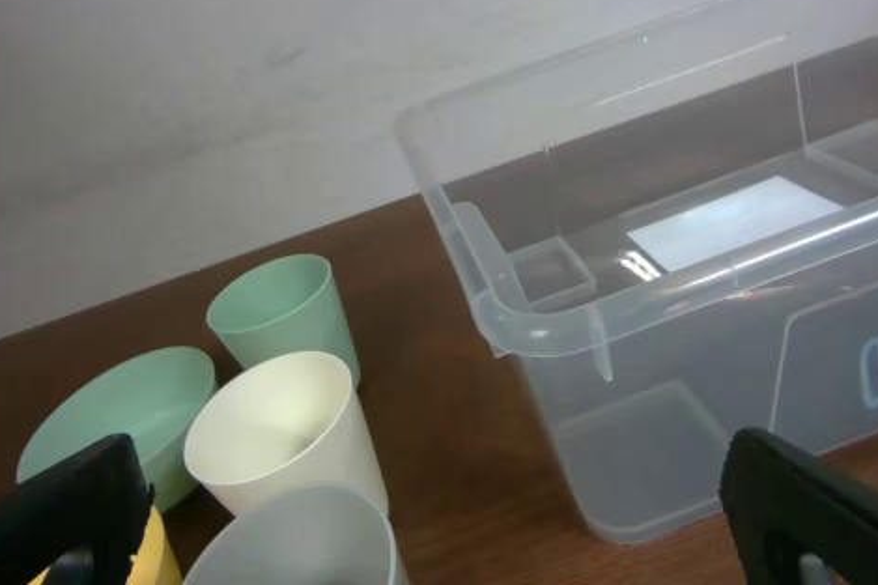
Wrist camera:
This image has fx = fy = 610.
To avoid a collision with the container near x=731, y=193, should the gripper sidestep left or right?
left

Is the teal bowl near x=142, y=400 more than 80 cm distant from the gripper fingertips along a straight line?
No

